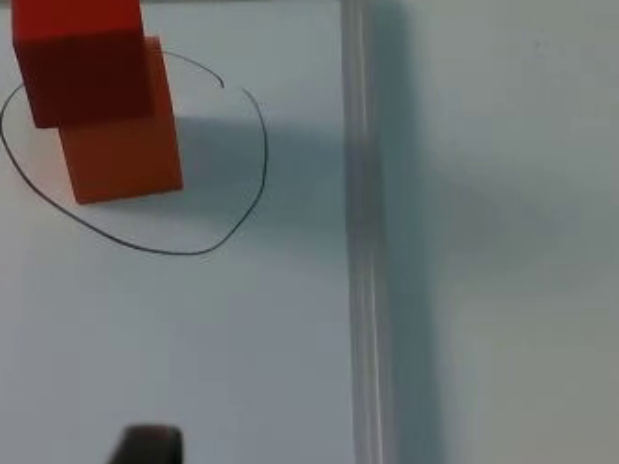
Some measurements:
The nearer to the camera, of pixel column 601, row 94 and the red cube at column 81, row 35, is the red cube at column 81, row 35.
From the lens, pixel column 30, row 24 is about 41.9 cm away.
From where the picture was taken, the orange cube at column 123, row 151 is about 46.8 cm away.
